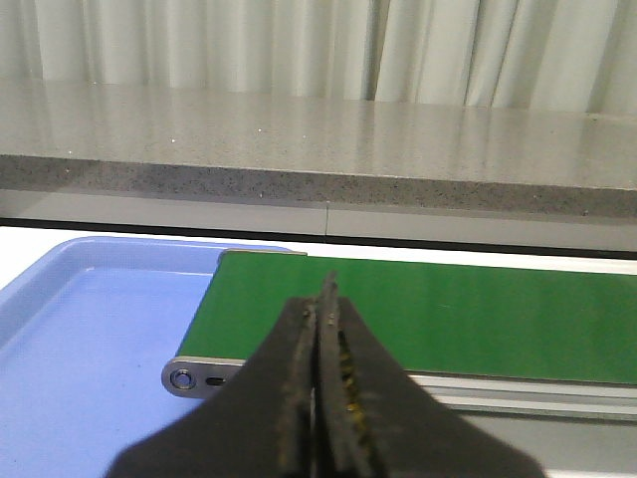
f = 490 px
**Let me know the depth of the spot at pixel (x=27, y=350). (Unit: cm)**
approx. 40.8 centimetres

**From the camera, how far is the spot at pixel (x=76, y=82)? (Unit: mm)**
approx. 1012 millimetres

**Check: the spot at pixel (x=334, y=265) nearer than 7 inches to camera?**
no

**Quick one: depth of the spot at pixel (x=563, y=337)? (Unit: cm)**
approx. 35.3 centimetres

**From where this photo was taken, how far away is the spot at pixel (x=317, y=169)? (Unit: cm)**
approx. 60.3 centimetres

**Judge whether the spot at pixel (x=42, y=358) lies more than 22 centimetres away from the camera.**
yes

